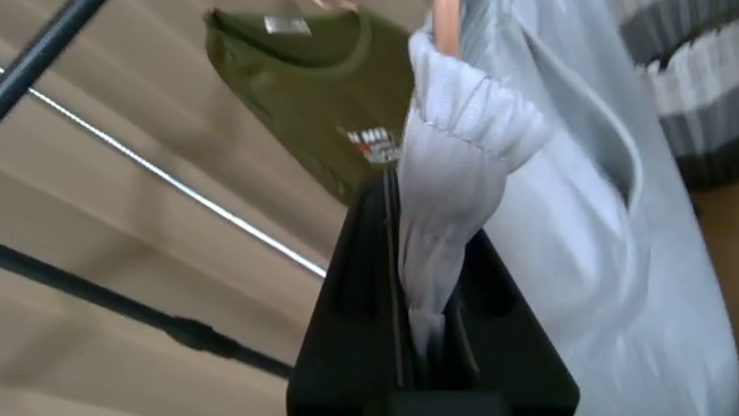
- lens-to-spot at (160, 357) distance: 72 centimeters
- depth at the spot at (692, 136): 79 centimeters
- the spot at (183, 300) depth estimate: 73 centimeters
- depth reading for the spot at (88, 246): 62 centimeters
